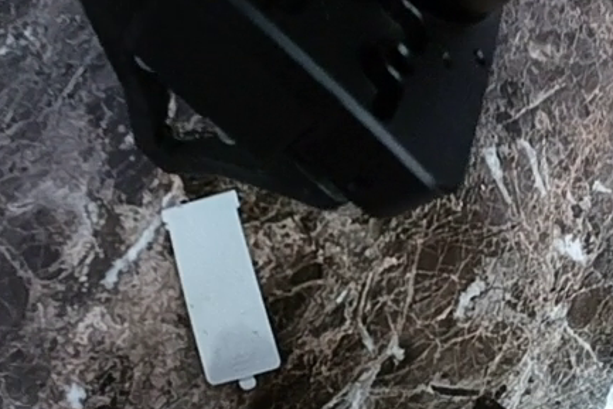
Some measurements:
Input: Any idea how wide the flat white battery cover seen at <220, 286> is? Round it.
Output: 1 in
